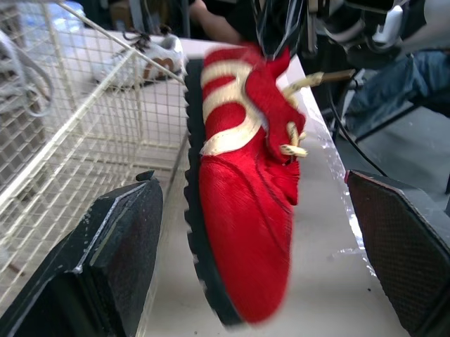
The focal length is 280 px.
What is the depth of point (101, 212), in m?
0.068
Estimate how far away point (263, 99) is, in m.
0.150
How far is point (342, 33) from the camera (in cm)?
29.1
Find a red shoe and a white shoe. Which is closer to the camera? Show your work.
Red shoe: at (240, 214), depth ≈ 11.5 cm
White shoe: at (166, 53), depth ≈ 47.2 cm
Compare the depths: 11.5 < 47.2
Answer: red shoe
